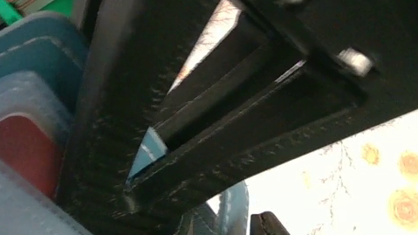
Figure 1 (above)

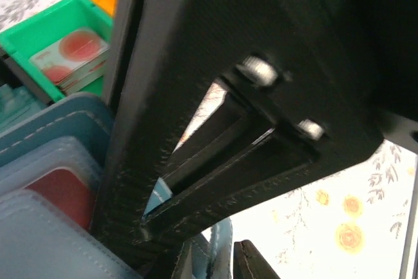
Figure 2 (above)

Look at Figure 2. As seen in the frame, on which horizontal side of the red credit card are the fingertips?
right
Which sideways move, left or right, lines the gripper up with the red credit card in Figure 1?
left
